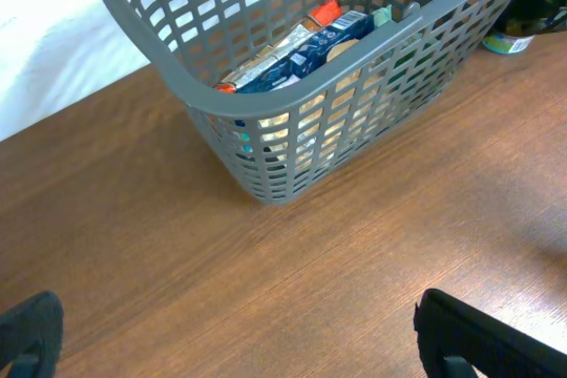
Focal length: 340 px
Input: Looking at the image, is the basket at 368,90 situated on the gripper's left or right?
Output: Pretty sure it's right.
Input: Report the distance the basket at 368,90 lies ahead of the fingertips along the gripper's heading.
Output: The basket at 368,90 is 24.7cm ahead.
